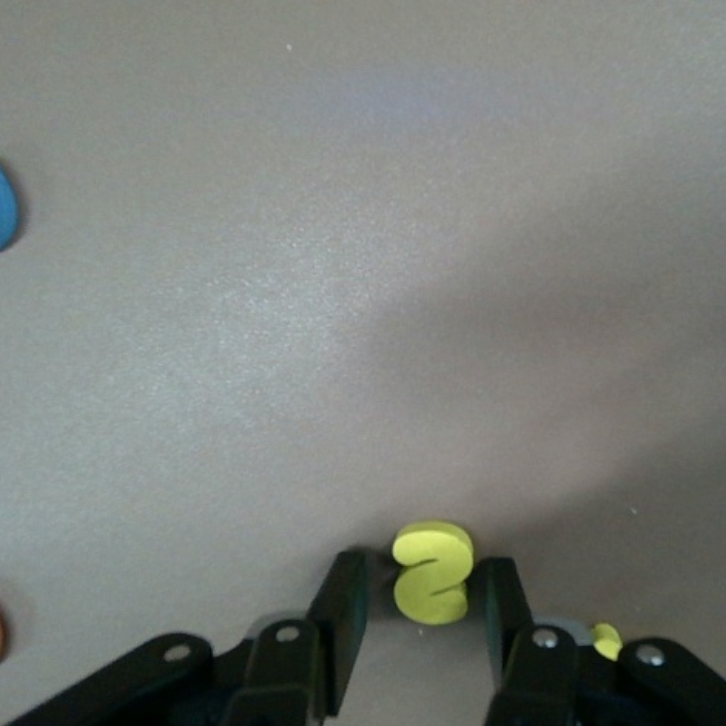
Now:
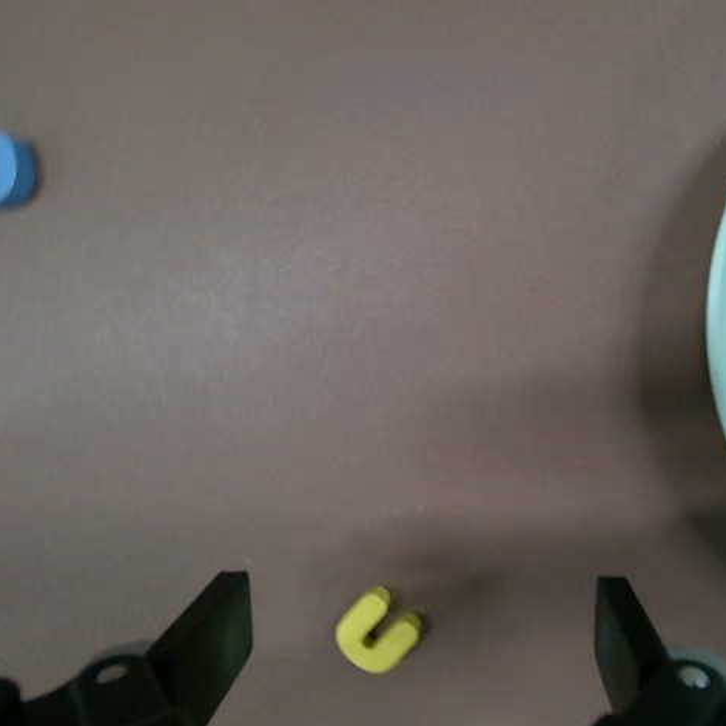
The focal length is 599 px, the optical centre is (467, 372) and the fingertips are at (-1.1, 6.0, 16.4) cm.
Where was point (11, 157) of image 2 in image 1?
out of view
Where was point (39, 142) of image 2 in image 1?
[12, 156]
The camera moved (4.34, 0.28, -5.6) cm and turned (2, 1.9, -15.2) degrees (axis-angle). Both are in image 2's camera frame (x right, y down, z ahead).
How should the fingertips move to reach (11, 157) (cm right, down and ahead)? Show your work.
In image 1: out of view, so can't triangulate
Depth: about 19.8 cm
Right of the camera: about -15.3 cm
Down from the camera: about -7.2 cm
Offset = (right, down, depth) - fingertips = (-15.3, -7.2, 19.8) - (-1.1, 6.0, 16.4) = (-14.2, -13.2, 3.4) cm
Between the fingers? no
